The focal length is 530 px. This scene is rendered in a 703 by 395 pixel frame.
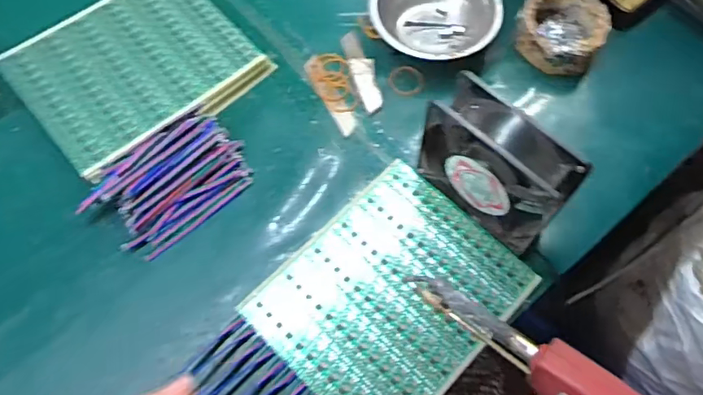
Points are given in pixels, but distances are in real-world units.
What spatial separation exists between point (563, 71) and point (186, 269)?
0.407m

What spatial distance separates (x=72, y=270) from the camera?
45.3 centimetres

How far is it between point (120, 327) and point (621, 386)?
0.366 m

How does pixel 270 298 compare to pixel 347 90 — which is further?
pixel 347 90

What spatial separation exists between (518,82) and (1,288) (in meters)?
0.510

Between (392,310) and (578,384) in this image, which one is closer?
(578,384)

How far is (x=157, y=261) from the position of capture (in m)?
0.450

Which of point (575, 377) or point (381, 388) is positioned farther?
point (381, 388)

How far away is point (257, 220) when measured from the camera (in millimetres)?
471

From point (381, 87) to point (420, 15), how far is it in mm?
96

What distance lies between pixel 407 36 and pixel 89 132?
31.8cm

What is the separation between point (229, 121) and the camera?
1.671 ft

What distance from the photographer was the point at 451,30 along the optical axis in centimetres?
54.2

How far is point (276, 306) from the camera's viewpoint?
43.6 cm

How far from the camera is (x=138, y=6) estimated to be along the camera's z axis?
0.547m

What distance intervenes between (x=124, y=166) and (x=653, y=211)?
2.847 feet

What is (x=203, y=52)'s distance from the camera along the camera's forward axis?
52.0cm

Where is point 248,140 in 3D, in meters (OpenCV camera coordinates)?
(-0.096, -0.054, 0.501)

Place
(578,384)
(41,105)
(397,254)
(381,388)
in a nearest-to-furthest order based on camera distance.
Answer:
(578,384) < (381,388) < (397,254) < (41,105)

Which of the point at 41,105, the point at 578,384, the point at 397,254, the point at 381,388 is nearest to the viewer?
the point at 578,384

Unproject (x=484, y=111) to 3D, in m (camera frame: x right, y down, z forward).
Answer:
(0.099, -0.064, 0.385)

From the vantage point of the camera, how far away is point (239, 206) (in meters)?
0.476

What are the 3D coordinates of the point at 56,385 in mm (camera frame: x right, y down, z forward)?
(-224, 144, 417)
